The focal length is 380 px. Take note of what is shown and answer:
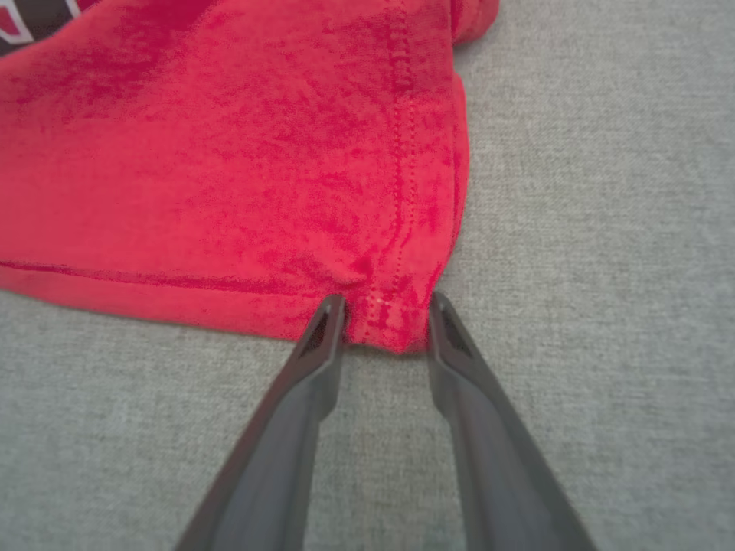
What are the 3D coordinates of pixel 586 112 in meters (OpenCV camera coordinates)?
(0.072, -0.054, 0.122)

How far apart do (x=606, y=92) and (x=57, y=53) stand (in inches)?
7.20

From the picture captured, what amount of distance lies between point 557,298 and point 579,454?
0.126ft

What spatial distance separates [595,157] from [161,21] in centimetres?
14.6

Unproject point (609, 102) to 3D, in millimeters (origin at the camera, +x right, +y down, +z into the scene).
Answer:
(81, -57, 123)

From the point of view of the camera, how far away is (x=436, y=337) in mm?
81

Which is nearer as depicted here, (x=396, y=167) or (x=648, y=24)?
(x=396, y=167)

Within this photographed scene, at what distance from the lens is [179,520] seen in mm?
101

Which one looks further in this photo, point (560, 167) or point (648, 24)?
point (648, 24)

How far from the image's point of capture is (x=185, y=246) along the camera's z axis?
0.116 metres

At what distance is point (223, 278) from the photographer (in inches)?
4.40

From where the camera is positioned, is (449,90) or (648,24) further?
(648,24)

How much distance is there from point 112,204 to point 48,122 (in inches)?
1.58

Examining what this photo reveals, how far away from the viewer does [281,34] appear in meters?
0.116

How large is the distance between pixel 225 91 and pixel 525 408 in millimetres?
130

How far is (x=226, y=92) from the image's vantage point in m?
0.123

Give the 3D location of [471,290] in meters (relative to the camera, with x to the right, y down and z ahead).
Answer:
(0.029, 0.004, 0.104)

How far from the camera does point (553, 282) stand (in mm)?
102

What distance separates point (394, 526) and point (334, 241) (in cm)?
7.5

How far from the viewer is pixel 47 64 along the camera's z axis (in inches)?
4.73

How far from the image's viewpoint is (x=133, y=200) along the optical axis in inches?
4.81
